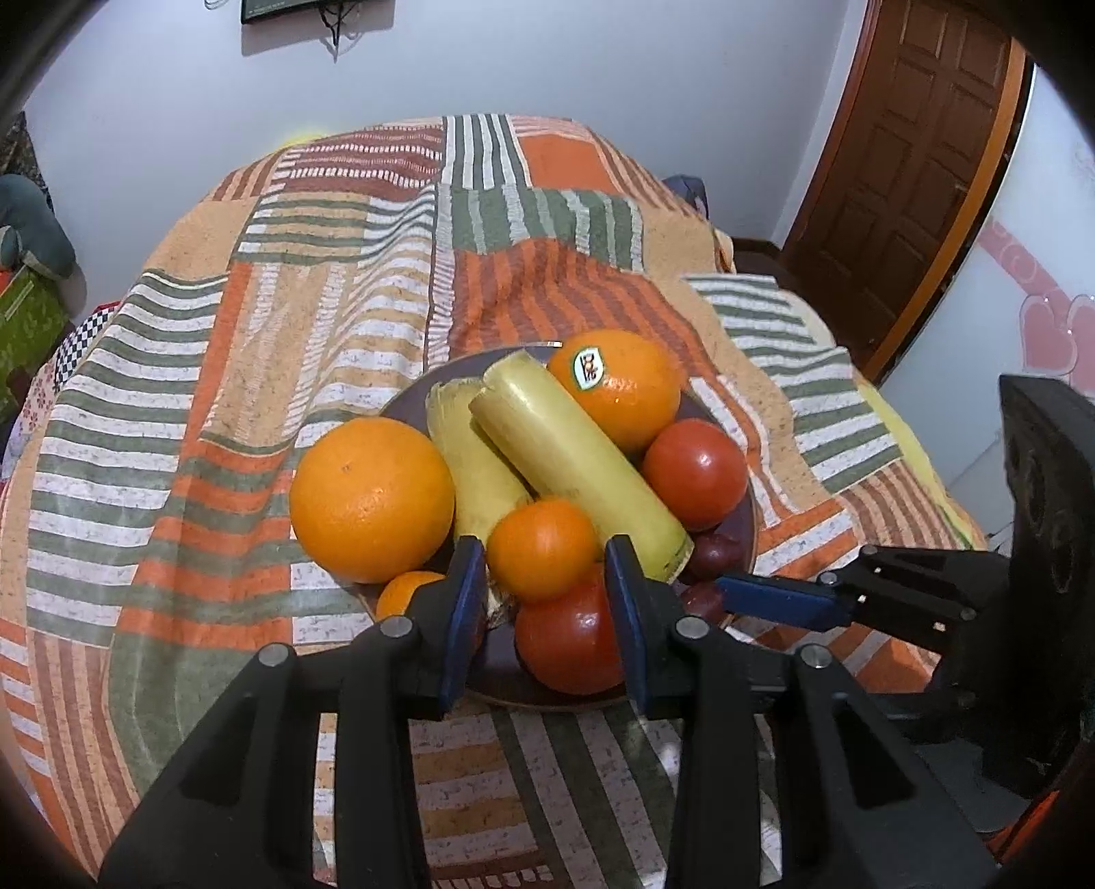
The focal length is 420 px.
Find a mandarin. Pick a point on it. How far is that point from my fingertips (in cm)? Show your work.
Where the fingertips would meet: at (549, 551), depth ≈ 13.1 cm
Mandarin: at (543, 548), depth ≈ 11.5 cm
Forward = object depth - fingertip depth = 11.5 - 13.1 = -1.6 cm
Right of the fingertips ≈ -0.2 cm
Down from the fingertips ≈ -0.5 cm
Distance = √(forward² + right² + down²) = √((-1.6)² + (-0.2)² + (-0.5)²) = 1.7 cm
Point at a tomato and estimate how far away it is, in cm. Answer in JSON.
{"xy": [572, 640], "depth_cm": 11.8}
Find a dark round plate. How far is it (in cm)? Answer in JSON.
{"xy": [750, 527], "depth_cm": 17.7}
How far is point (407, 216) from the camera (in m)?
0.330
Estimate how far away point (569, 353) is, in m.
0.187
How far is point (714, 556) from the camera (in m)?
0.159
